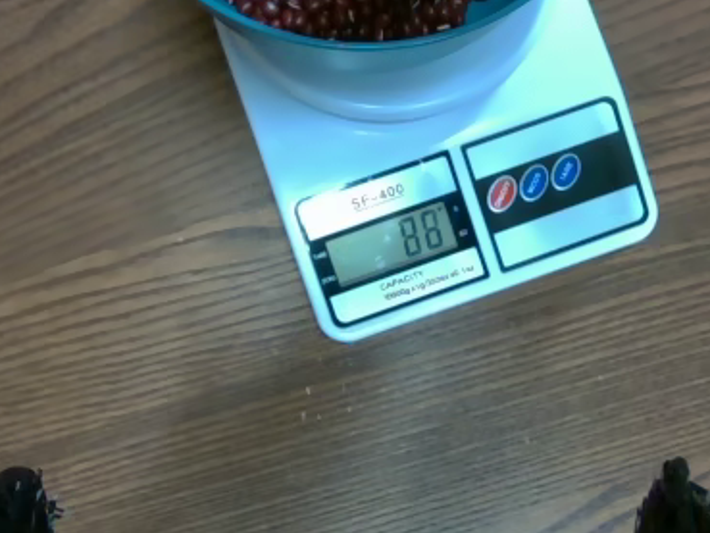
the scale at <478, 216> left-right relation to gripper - right
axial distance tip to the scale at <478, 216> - 6.9 inches
